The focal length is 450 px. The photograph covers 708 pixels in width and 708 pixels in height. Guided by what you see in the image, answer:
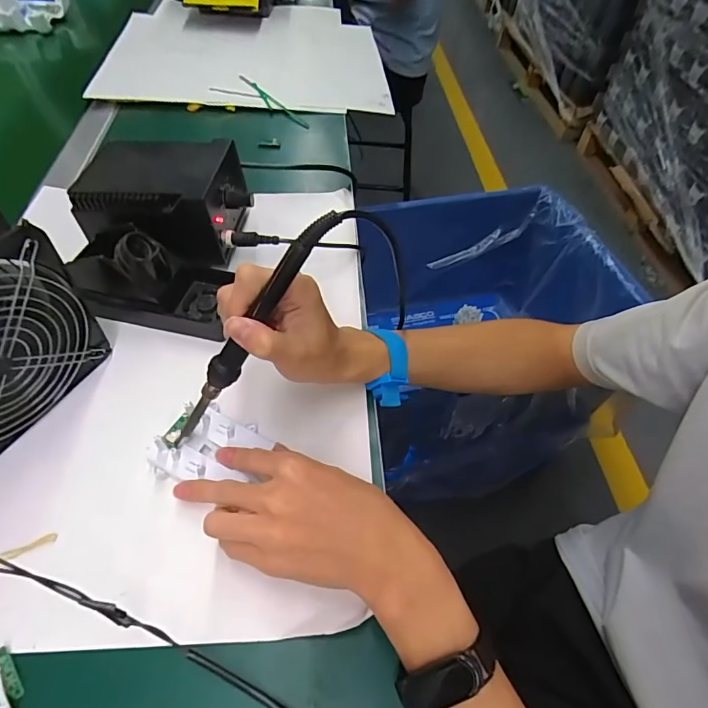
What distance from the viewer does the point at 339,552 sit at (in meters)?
0.268

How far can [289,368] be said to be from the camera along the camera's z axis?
31.9 centimetres

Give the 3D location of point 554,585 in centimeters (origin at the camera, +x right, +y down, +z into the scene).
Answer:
(19.0, 21.9, 42.3)

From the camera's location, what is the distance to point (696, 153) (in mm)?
1184

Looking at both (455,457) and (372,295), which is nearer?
(455,457)

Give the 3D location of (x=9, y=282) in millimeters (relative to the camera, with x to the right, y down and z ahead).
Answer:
(-228, -47, 296)

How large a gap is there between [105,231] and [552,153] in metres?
1.776

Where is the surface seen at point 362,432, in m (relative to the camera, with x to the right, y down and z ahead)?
(0.008, 0.067, 0.381)

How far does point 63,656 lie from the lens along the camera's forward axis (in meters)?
0.275

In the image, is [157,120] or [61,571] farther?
[157,120]

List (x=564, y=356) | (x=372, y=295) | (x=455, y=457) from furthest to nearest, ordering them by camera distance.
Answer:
(x=372, y=295) → (x=455, y=457) → (x=564, y=356)

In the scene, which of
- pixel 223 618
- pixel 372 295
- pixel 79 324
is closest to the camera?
pixel 223 618

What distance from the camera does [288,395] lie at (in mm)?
380

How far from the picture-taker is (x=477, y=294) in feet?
3.438

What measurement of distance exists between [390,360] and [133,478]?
0.769 feet

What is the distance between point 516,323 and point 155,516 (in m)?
0.361

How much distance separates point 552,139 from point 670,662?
72.06 inches

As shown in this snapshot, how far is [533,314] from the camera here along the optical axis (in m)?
0.917

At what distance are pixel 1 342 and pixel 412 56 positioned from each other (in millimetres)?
1178

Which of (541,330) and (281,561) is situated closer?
(281,561)

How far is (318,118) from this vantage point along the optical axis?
678 mm

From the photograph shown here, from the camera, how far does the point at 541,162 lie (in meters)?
1.727

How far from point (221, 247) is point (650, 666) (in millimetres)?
524
